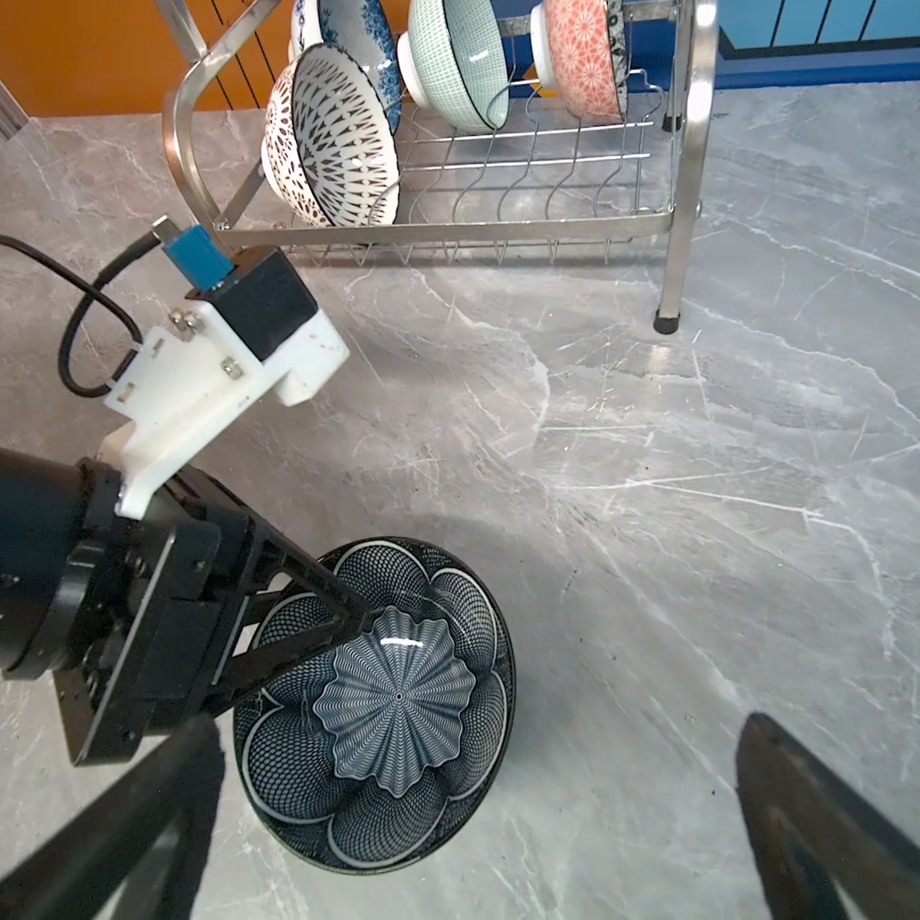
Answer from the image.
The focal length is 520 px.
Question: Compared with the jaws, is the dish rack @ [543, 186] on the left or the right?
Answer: Right.

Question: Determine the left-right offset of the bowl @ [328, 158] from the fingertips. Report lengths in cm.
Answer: Left 11.6 centimetres.

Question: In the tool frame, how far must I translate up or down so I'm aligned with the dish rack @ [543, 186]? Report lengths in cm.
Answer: Up 7.8 centimetres.

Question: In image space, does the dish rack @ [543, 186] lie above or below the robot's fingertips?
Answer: Above.

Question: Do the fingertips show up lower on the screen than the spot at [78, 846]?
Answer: No.

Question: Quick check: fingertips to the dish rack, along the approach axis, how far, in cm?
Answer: 43.1 centimetres.

